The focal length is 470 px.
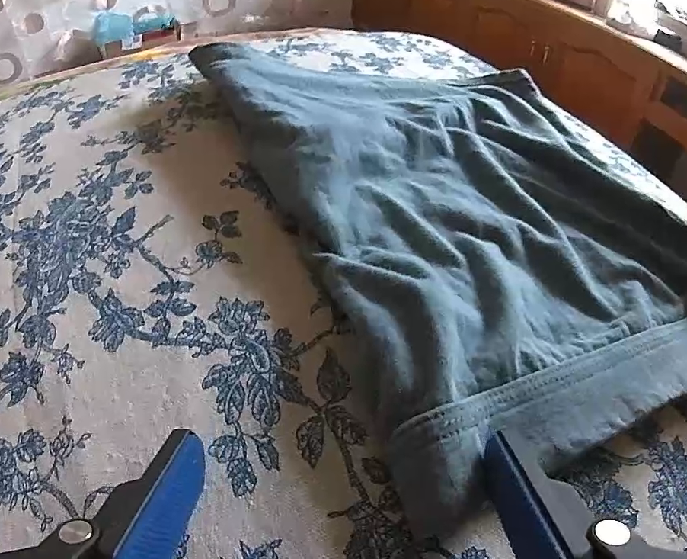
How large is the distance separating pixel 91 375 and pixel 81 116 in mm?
217

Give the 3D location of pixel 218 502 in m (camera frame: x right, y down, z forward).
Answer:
(-0.032, 0.057, 0.109)

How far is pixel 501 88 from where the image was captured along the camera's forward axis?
1.052 feet

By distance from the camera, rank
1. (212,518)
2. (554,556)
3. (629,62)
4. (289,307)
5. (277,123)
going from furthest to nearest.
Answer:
1. (629,62)
2. (277,123)
3. (289,307)
4. (212,518)
5. (554,556)

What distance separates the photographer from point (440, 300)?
0.454ft

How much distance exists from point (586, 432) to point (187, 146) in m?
0.22

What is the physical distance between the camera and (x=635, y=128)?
1.06m

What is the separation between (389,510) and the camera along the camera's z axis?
11.1 centimetres

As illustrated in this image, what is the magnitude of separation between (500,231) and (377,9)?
1991 mm

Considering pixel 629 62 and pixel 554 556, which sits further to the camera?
pixel 629 62

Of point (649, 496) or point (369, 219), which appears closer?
point (649, 496)

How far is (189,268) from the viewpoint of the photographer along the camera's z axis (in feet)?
0.56

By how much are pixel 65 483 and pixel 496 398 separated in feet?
0.40

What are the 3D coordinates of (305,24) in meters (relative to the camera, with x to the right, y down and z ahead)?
(-0.164, -1.130, 1.877)

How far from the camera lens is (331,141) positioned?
196mm

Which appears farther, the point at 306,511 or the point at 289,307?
the point at 289,307

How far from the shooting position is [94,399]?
0.13 meters

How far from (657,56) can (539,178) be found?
112.8 centimetres

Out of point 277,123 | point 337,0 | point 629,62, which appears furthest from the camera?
point 337,0

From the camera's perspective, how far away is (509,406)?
119 millimetres

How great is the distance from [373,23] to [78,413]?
2.10 meters

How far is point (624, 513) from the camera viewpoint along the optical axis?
0.11 meters

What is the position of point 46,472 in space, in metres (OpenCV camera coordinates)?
(-0.085, 0.053, 0.107)
